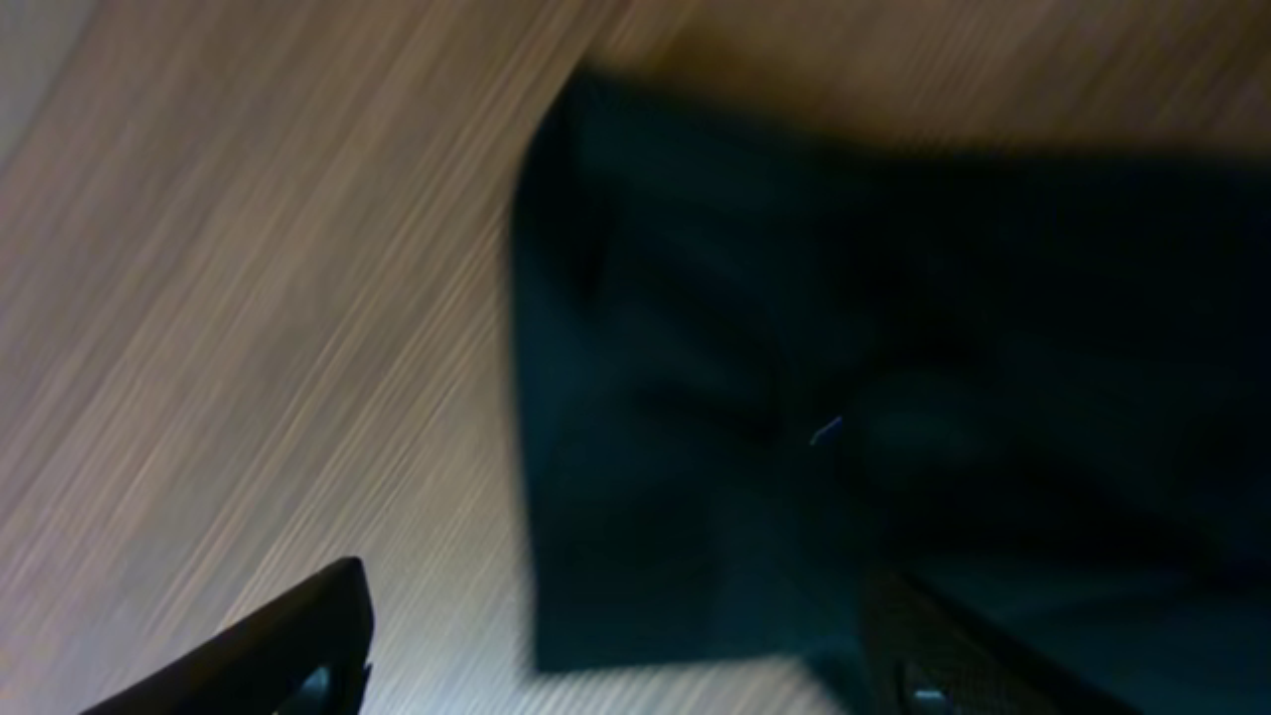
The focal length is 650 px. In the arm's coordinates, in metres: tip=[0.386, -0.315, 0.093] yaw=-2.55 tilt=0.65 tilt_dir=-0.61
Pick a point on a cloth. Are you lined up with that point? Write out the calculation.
Cloth: pixel (888, 360)
Going straight down, the gripper lands at: (719, 528)
Gap right in the image: about 0.050 m
Gap up in the image: about 0.049 m
Image right, in the arm's axes = (cos(yaw), sin(yaw)) = (cos(-2.55), sin(-2.55)) = (-0.830, -0.558)
Image up, in the arm's axes = (-sin(yaw), cos(yaw)) = (0.558, -0.830)
Move = gap right * image right + gap up * image up = 0.050 * (-0.830, -0.558) + 0.049 * (0.558, -0.830) = (-0.014, -0.069) m
New position = tip + move = (0.386, -0.315) + (-0.014, -0.069) = (0.372, -0.384) m
Distance to move = sqrt((-0.014)^2 + (-0.069)^2) = 0.070 m
Lined up (within 0.02 m)? 0.070 >= 0.02, so no
